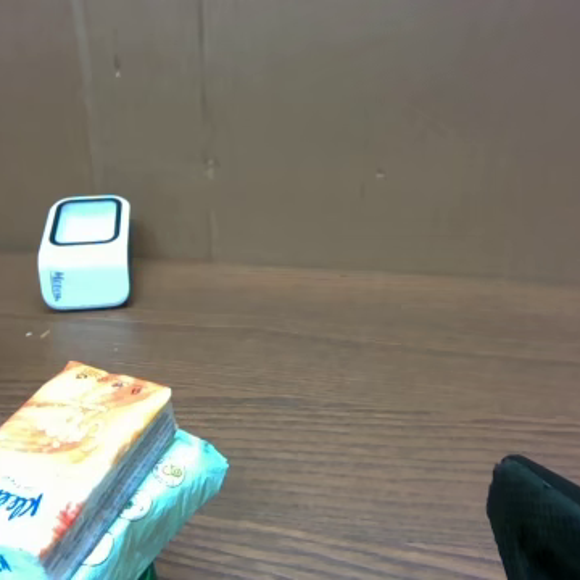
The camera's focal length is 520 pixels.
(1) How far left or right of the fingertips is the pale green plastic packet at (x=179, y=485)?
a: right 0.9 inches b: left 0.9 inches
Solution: b
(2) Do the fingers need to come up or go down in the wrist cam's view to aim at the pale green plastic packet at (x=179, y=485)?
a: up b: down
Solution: b
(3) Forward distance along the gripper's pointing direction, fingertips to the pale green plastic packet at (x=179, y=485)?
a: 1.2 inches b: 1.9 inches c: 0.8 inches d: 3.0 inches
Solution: d
